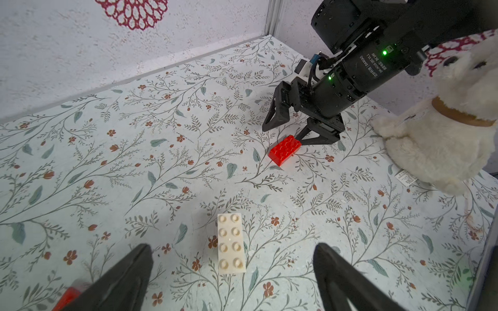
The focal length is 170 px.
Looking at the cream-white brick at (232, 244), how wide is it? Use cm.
Maybe 3.1cm.
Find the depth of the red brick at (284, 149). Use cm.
It's 34.3cm away.
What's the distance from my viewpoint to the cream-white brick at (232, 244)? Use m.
About 0.211m.
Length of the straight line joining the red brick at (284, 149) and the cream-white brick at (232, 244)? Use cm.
About 19.9cm.
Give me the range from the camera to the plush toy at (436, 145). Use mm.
The depth is 322mm.
